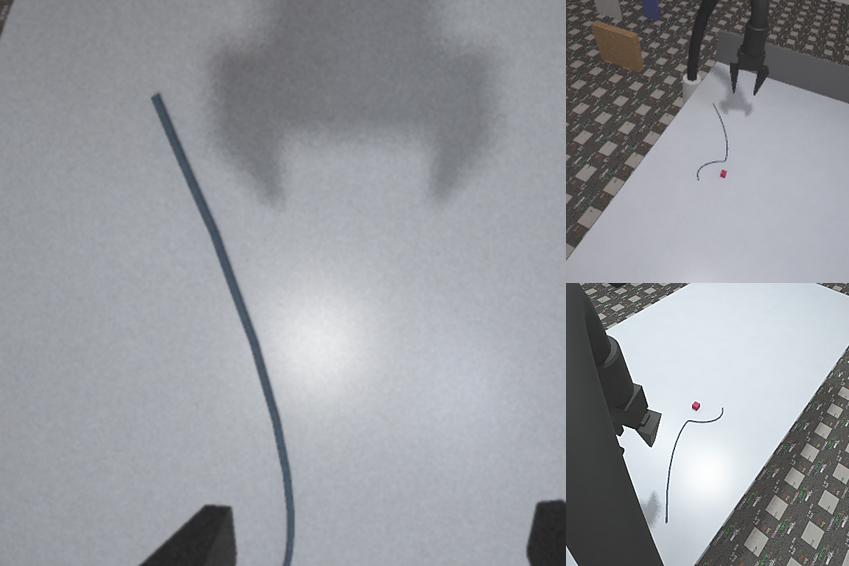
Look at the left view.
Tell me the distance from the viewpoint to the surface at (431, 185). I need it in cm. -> 26.2 centimeters.
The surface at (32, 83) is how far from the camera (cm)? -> 26.5 centimeters.
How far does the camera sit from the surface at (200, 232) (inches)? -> 10.9 inches.
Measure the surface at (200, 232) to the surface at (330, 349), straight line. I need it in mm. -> 95 millimeters.
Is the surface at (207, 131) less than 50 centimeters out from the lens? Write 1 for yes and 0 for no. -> 1
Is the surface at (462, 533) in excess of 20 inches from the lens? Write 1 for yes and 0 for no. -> 0
